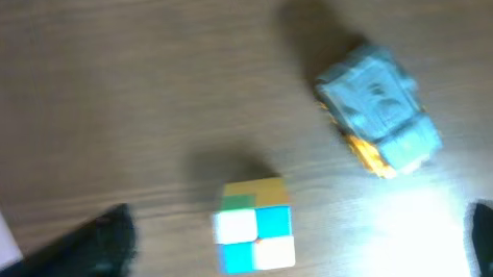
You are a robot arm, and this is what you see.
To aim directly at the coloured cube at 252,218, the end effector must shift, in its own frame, down.
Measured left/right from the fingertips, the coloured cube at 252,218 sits 2.9 centimeters left.
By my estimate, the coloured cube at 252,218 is 23.7 centimeters from the camera.
